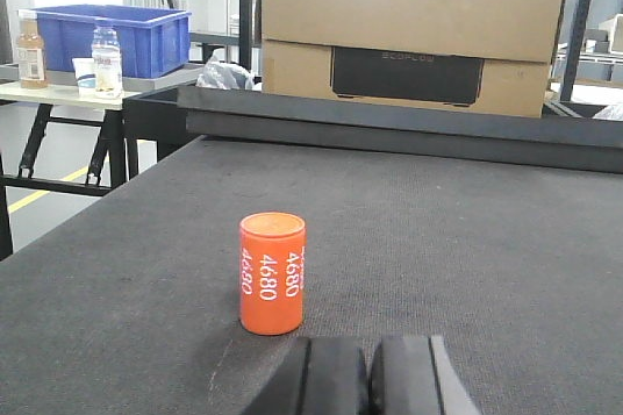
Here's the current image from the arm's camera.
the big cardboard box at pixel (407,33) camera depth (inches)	34.8
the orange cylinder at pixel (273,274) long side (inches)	3.4
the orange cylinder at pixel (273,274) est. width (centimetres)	4.4
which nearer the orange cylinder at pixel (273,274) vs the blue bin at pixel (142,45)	orange cylinder
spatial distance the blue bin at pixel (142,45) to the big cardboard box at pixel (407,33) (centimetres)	87.7
